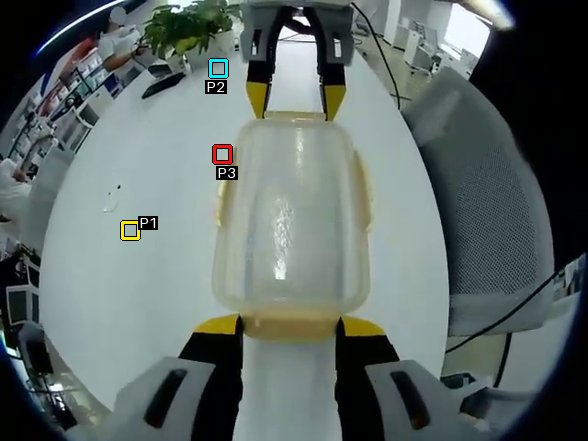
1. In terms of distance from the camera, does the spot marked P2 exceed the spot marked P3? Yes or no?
yes
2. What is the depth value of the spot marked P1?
roughly 24.1 centimeters
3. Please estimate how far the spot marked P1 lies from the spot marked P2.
roughly 53.6 centimeters
